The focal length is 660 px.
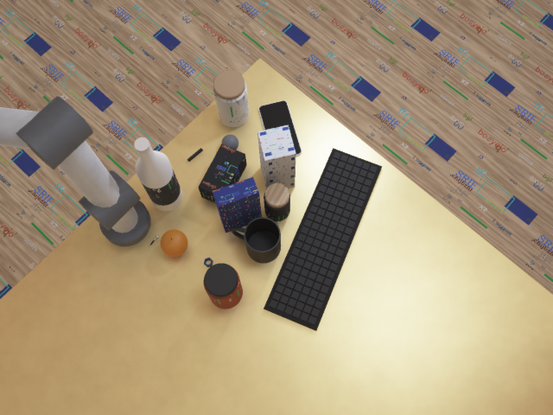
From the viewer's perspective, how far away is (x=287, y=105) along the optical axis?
5.496ft

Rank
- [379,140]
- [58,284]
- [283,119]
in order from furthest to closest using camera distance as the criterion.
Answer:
[379,140] → [283,119] → [58,284]

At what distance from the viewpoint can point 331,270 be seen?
152.4 cm

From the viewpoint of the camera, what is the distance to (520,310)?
1.500 metres

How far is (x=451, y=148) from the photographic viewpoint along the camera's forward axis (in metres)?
2.419

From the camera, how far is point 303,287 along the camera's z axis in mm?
1511

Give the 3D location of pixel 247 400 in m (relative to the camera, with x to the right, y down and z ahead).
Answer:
(-0.063, 0.424, 1.443)

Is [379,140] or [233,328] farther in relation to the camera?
[379,140]

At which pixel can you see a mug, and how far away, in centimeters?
(261, 239), 156.2 centimeters

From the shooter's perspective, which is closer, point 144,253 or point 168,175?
point 168,175

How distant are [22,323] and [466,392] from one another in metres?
1.010

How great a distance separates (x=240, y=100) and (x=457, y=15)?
4.672ft

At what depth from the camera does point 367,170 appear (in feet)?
5.267

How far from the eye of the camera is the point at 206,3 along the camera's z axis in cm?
264.5

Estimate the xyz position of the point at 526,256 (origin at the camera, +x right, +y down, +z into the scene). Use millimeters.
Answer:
(866, 169, 2278)

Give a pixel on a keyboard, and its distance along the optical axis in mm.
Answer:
[323, 239], 1545 mm

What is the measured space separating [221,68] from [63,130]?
1.472 meters

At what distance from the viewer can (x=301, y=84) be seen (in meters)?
2.516

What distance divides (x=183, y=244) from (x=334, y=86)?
3.990ft
